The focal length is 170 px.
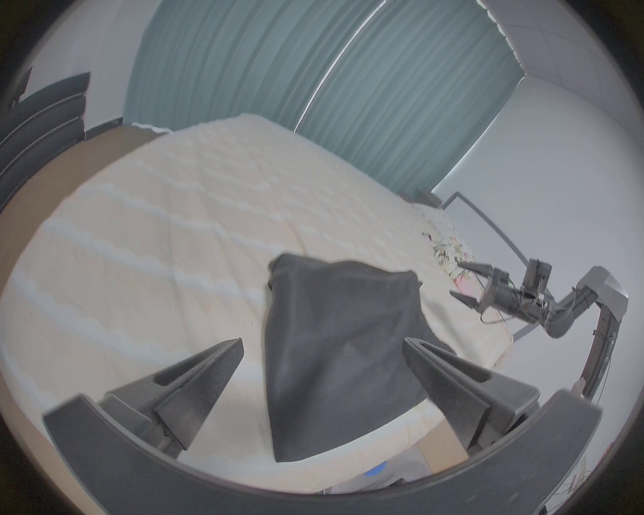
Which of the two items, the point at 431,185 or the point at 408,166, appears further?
the point at 431,185

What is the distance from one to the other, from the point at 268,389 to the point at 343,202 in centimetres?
48.2

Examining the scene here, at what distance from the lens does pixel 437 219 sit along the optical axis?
1.406 m

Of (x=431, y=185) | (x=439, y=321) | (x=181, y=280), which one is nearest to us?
(x=181, y=280)

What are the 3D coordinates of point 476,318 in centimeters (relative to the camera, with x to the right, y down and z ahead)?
(67.9, 26.4, 57.4)

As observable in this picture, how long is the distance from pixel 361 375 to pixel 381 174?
192.7 cm

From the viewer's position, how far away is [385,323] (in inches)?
8.36

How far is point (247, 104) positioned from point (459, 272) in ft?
6.024

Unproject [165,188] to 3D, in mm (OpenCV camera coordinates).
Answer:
(-220, -98, 186)

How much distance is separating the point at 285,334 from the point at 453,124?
2.348m

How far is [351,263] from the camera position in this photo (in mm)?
261

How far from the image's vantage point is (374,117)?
124.6 centimetres

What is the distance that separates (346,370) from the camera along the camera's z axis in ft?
0.488

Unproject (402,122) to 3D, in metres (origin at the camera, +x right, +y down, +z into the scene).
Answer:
(0.768, -1.266, 1.283)

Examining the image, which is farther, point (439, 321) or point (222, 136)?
point (222, 136)

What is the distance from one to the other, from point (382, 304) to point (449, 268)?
0.674 m

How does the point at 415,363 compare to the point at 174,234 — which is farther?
the point at 174,234

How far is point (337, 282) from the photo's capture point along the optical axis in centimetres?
21.0

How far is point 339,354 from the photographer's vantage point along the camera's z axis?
0.504ft

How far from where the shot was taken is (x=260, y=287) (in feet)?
0.599

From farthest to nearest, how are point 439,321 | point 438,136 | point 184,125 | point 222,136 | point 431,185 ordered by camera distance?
point 431,185 → point 438,136 → point 184,125 → point 222,136 → point 439,321

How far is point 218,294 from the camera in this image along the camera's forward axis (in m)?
0.152

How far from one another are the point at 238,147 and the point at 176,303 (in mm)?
449
